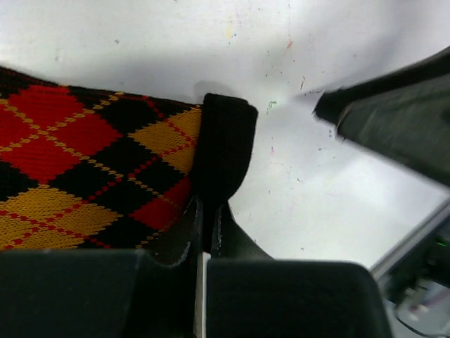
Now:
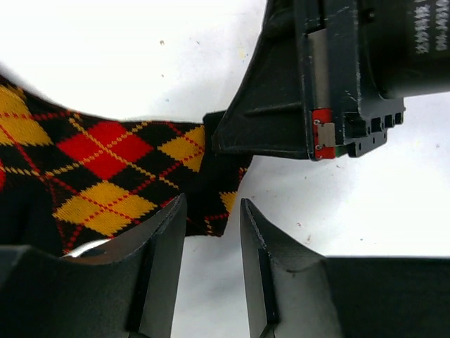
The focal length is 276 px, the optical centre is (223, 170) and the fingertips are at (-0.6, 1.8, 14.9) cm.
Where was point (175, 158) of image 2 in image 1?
[152, 150]
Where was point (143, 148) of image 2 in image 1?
[106, 134]
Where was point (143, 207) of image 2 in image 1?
[103, 219]
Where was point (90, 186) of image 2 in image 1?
[15, 195]
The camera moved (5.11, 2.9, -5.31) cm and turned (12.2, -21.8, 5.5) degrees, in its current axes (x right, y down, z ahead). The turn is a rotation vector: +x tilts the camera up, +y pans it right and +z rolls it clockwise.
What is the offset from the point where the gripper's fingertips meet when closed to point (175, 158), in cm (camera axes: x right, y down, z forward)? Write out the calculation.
In image 1: (152, 150)
Lens distortion: small
With the camera's turn undone = (152, 150) rotated by (-12.2, 21.8, -5.5) degrees = (260, 211)
Disparity in x = 260 - 175 = 85 px
Pixels from centre = 260 - 223 = 37 px
Depth = (focal length · move right - pixels from centre · move ahead) / disparity = (276 · 5.11 - 37 · (-5.31)) / 85 = (1410.36 - (-196.47)) / 85 = 1606.83 / 85 = 18.9 cm
Right of the camera = (x - centre x) · depth / focal length = (175 - 223) · 18.9 / 276 = -3.3 cm
Down from the camera = (y - centre y) · depth / focal length = (158 - 170) · 18.9 / 276 = -0.8 cm
From the fingertips = (right, down, depth) - fingertips = (-3.3, -0.8, 18.9) - (-0.6, 1.8, 14.9) = (-2.7, -2.6, 4.0) cm
Would the fingertips close on that exact spot? no
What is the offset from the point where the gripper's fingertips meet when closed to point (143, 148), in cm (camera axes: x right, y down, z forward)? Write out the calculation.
In image 1: (106, 134)
Lens distortion: small
With the camera's turn undone = (106, 134) rotated by (-12.2, 21.8, -5.5) degrees = (218, 200)
Disparity in x = 218 - 143 = 75 px
Pixels from centre = 218 - 223 = -5 px
Depth = (focal length · move right - pixels from centre · move ahead) / disparity = (276 · 5.11 - (-5) · (-5.31)) / 75 = (1410.36 - 26.55) / 75 = 1383.81 / 75 = 18.5 cm
Right of the camera = (x - centre x) · depth / focal length = (143 - 223) · 18.5 / 276 = -5.4 cm
Down from the camera = (y - centre y) · depth / focal length = (148 - 170) · 18.5 / 276 = -1.5 cm
From the fingertips = (right, down, depth) - fingertips = (-5.4, -1.5, 18.5) - (-0.6, 1.8, 14.9) = (-4.8, -3.3, 3.6) cm
Would the fingertips close on that exact spot? no
